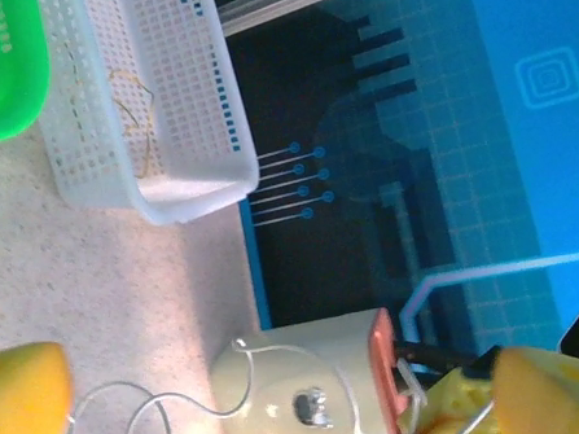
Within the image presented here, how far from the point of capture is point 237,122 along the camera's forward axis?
0.598m

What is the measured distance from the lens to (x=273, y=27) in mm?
852

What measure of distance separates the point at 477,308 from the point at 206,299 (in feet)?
1.236

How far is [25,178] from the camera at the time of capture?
0.410 metres

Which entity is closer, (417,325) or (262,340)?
(262,340)

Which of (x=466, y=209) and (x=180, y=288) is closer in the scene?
(x=180, y=288)

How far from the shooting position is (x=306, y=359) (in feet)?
1.879

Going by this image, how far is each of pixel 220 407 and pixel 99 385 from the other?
200 mm

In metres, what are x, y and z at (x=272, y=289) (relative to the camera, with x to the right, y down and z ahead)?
(-0.028, 0.117, 0.827)

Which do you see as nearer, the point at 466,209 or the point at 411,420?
the point at 411,420

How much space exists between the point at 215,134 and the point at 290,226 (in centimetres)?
26.6

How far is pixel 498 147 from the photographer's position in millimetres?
718

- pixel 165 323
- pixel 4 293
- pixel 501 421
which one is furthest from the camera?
pixel 165 323

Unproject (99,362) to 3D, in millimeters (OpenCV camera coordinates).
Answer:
(-169, 128, 447)

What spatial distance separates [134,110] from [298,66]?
35.6 cm

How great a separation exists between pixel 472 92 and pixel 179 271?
485 millimetres

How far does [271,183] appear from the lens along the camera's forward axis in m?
0.839

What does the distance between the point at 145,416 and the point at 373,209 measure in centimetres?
44.3

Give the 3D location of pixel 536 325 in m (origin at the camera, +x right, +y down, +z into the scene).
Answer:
(0.332, 0.145, 0.694)

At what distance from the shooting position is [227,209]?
749mm

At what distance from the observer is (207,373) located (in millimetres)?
608

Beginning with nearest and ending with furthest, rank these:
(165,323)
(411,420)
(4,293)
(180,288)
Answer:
1. (411,420)
2. (4,293)
3. (165,323)
4. (180,288)

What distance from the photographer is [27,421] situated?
8.1cm
